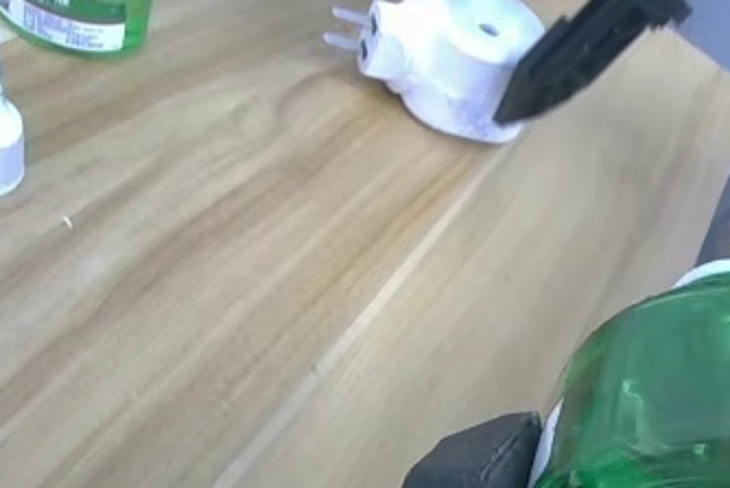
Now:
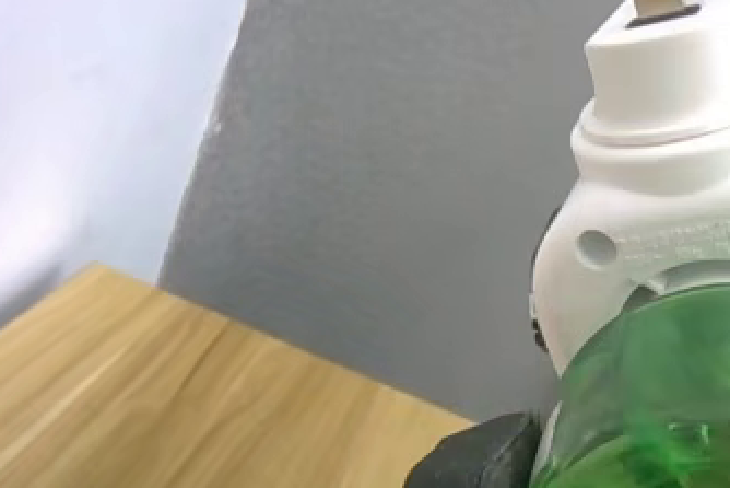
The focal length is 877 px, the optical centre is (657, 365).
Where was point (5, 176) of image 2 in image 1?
out of view
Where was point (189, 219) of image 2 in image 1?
out of view
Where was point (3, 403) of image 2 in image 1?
out of view
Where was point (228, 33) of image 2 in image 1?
out of view
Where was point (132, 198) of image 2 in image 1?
out of view
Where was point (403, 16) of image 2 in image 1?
out of view
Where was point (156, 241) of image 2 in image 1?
out of view
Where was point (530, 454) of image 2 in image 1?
on the gripper
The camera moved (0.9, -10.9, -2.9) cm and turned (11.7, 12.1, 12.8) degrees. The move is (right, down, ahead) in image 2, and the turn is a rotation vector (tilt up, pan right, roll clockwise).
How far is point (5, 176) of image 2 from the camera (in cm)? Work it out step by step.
Match in image 1: out of view, so can't triangulate
Estimated depth ≈ 43.7 cm
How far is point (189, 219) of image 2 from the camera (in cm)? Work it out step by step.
Match in image 1: out of view, so can't triangulate
Estimated depth ≈ 76.2 cm
